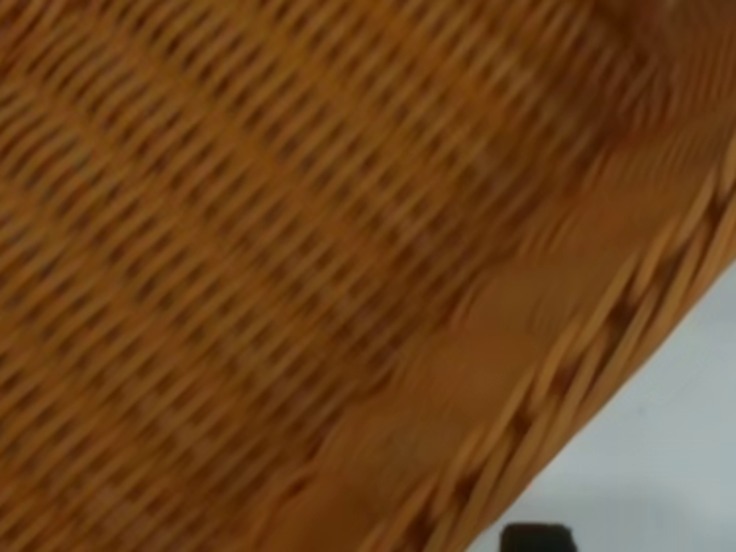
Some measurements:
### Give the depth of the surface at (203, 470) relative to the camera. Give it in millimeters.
281 mm

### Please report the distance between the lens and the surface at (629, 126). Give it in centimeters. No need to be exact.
29 cm

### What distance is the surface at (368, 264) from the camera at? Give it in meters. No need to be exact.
0.29 m

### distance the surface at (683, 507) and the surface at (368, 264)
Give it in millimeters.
95 mm

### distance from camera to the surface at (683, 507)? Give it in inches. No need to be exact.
11 in

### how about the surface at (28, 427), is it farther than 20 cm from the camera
Yes

